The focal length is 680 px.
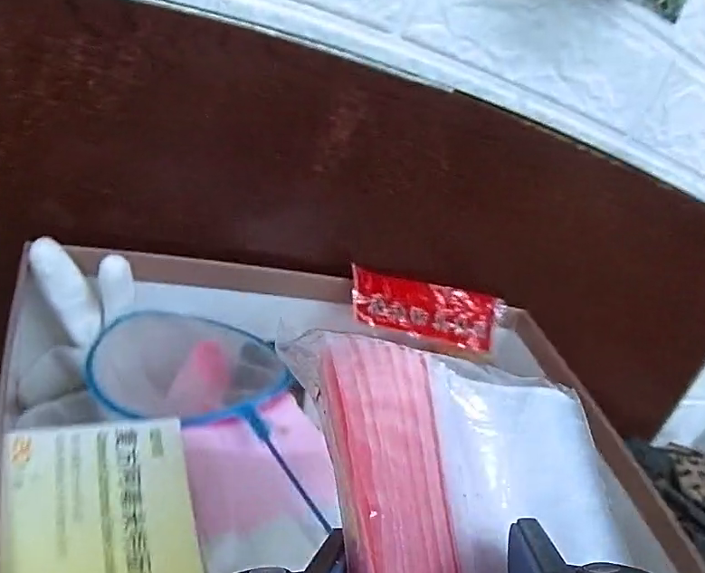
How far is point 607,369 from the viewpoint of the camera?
1.667ft

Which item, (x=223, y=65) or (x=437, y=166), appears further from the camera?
(x=437, y=166)

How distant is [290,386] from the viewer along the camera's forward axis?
0.992 ft

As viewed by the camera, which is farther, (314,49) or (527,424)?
(314,49)

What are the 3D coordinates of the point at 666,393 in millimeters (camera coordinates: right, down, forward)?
(282, 92, 557)

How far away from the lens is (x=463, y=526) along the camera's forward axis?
0.139 m

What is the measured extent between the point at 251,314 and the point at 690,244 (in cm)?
32.8

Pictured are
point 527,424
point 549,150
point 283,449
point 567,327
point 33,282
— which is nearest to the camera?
point 527,424

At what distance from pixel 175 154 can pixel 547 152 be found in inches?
8.22

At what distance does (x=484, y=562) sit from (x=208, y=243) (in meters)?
0.245

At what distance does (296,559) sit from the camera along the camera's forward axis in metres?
0.222

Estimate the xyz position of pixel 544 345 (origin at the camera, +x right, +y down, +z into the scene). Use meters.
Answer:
(0.116, 0.035, 0.399)

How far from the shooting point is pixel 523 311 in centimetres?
41.8

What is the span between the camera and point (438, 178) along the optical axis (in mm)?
368

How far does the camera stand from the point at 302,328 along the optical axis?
14.57 inches

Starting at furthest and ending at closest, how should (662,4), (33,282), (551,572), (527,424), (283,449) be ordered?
1. (662,4)
2. (33,282)
3. (283,449)
4. (527,424)
5. (551,572)

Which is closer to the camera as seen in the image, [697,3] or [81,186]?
[81,186]

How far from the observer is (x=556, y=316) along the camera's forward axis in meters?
0.454

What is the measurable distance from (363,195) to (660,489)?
37.2cm

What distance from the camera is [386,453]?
143mm

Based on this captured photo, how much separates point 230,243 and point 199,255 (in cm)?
1.7

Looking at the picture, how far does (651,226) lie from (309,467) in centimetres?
30.7

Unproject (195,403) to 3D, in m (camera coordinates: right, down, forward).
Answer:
(-0.067, 0.048, 0.279)
